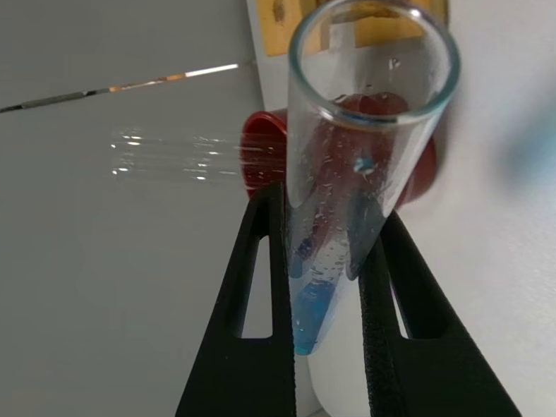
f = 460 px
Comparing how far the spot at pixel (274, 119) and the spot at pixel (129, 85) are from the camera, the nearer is the spot at pixel (274, 119).
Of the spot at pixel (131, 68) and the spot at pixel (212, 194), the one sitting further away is the spot at pixel (212, 194).
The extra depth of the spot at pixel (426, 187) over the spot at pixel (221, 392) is 19.7 cm.
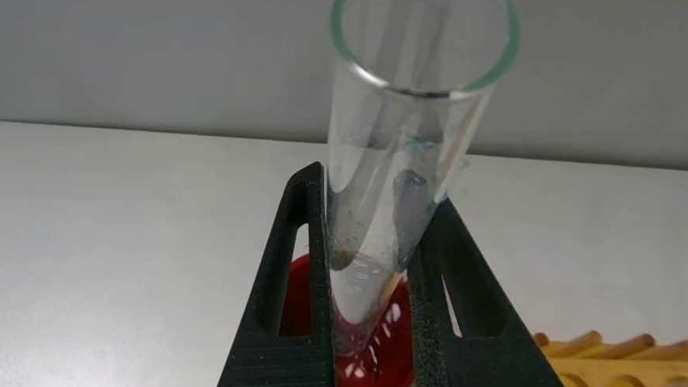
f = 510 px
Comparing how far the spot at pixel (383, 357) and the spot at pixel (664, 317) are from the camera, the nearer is the spot at pixel (383, 357).
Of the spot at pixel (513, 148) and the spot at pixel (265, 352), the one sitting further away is the spot at pixel (513, 148).
